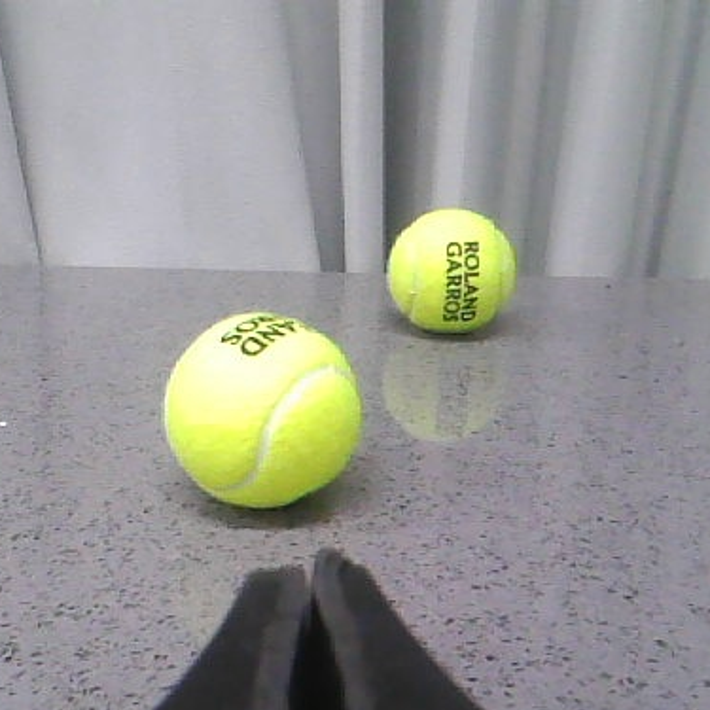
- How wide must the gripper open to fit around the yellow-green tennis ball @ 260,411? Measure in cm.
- The true width of the yellow-green tennis ball @ 260,411 is 6.8cm.
